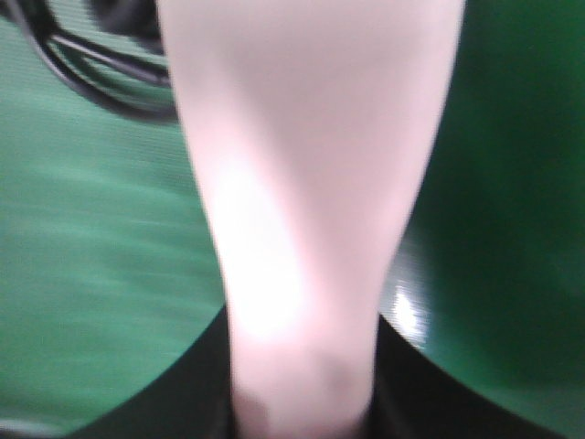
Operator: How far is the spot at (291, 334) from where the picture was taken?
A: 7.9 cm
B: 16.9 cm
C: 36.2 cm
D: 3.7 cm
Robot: A: 7.9 cm
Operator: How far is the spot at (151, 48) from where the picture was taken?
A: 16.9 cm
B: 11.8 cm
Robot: B: 11.8 cm
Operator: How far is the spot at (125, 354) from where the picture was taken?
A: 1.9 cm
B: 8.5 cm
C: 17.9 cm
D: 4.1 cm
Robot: C: 17.9 cm
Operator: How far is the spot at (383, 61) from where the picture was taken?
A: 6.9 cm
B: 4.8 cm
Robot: A: 6.9 cm
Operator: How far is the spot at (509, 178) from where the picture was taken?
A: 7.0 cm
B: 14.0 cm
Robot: B: 14.0 cm
